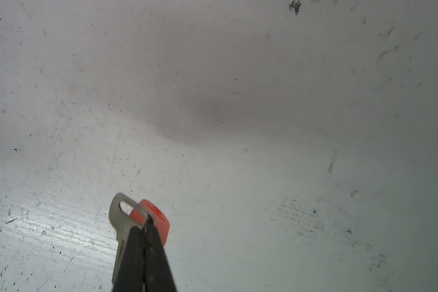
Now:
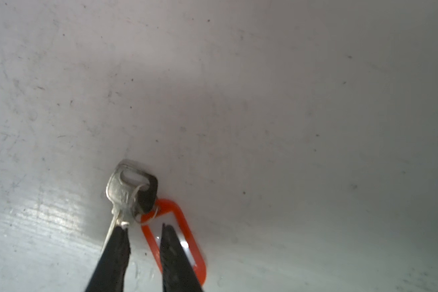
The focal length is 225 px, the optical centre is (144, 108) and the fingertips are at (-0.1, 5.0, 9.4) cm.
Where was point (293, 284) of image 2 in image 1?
[216, 209]
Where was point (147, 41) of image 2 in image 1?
[128, 77]
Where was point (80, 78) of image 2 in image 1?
[94, 97]
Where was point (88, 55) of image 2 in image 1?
[97, 85]
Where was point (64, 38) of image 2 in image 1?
[85, 77]
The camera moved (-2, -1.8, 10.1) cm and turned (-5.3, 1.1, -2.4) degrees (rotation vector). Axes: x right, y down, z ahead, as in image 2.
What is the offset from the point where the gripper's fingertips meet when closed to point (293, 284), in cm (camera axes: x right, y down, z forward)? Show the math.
Match in image 1: (216, 209)
Lens distortion: small
Without the rotation = (216, 209) rotated by (5.3, -1.1, 2.4) degrees = (205, 187)
Parallax in y = 187 - 284 = -97 px
Pixels from centre = 187 - 108 = 79 px
Depth = (focal length · move down - pixels from centre · move ahead) / parallax = (225 · (-1.8) - 79 · 10.1) / (-97) = (-405 - 797.9) / (-97) = -1202.9 / (-97) = 12.4 cm
Right of the camera ≈ 8.3 cm
Down from the camera ≈ 9.1 cm
From the fingertips = (right, down, depth) - fingertips = (8.3, 9.1, 12.4) - (-0.1, 5.0, 9.4) = (8.4, 4.1, 3.0) cm
Would closing now pinch that exact spot? no
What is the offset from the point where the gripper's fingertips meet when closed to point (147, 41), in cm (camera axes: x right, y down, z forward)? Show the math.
Match in image 1: (128, 77)
Lens distortion: small
Without the rotation = (128, 77) rotated by (5.3, -1.1, 2.4) degrees = (125, 55)
Parallax in x = 125 - 147 = -22 px
Pixels from centre = 125 - 144 = -19 px
Depth = (focal length · move right - pixels from centre · move ahead) / parallax = (225 · (-2) - (-19) · 10.1) / (-22) = (-450 - (-191.9)) / (-22) = -258.1 / (-22) = 11.7 cm
Right of the camera ≈ 0.2 cm
Down from the camera ≈ -3.3 cm
From the fingertips = (right, down, depth) - fingertips = (0.2, -3.3, 11.7) - (-0.1, 5.0, 9.4) = (0.3, -8.3, 2.3) cm
Would closing now pinch that exact spot? no
